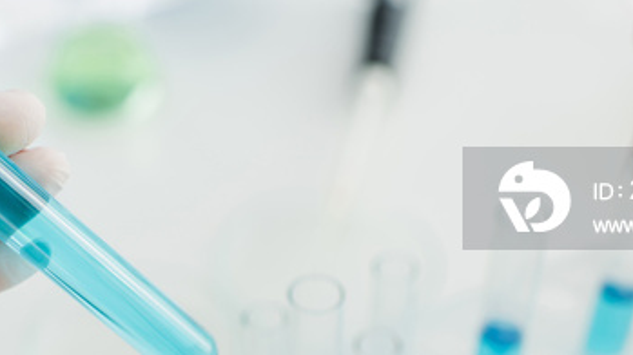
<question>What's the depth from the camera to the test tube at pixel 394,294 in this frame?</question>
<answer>68.8 cm</answer>
